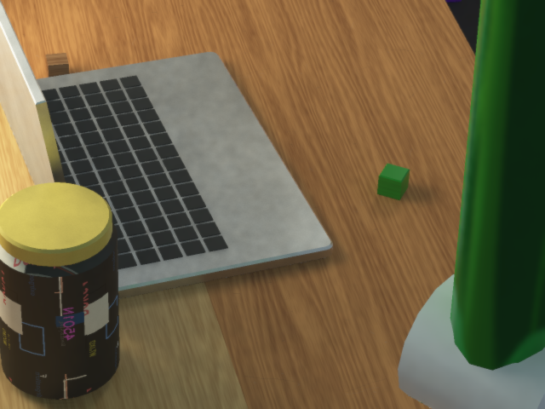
Which is farther away in this picture, the jar near (58, 290) or the block near (392, 181)? The block.
Can you tell me whether the spot at pixel (28, 270) or the laptop near (163, 165) is closer to the camera? The spot at pixel (28, 270).
How far is the spot at pixel (117, 283) from me, looking through this camera? 126 cm.
